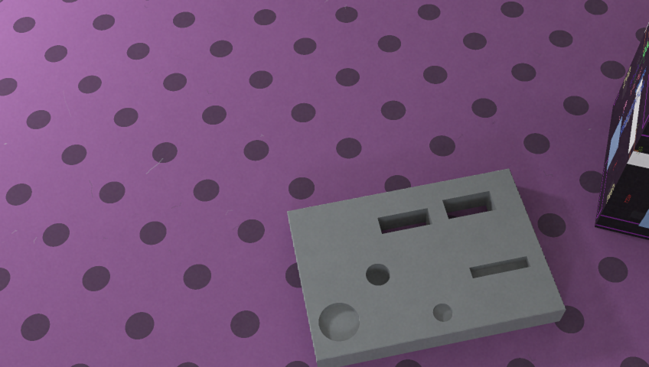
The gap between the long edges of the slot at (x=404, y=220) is 1.3 cm.
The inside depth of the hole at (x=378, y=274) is 1.1 cm.
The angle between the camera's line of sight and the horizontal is 57 deg.
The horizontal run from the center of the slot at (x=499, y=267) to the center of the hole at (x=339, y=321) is 11.0 cm.
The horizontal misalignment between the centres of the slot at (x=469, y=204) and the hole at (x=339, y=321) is 12.2 cm.
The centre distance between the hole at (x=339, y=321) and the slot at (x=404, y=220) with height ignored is 8.5 cm.
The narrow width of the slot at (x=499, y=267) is 0.8 cm.
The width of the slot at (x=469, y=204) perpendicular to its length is 1.5 cm.
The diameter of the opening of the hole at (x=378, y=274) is 1.6 cm.
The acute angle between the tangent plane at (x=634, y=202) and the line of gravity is 0 deg.
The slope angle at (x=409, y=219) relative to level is 90 deg.
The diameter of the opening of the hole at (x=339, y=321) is 2.6 cm.
